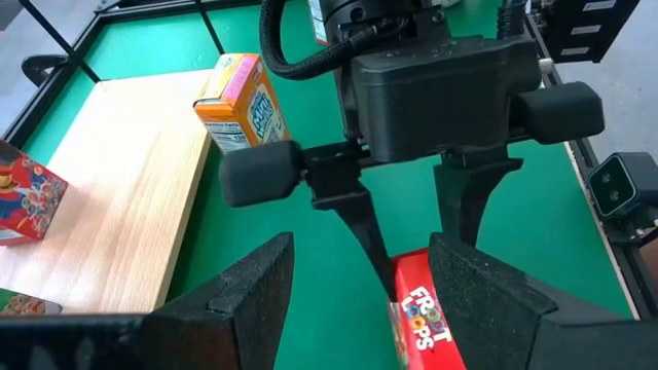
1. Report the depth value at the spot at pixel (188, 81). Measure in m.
0.43 metres.
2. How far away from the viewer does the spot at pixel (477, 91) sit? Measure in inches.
4 inches.
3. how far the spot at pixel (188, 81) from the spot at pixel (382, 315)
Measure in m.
0.37 metres.
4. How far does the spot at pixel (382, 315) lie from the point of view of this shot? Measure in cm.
29 centimetres.
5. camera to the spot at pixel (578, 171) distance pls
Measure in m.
0.34 metres.
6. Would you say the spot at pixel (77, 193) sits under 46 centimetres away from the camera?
Yes.
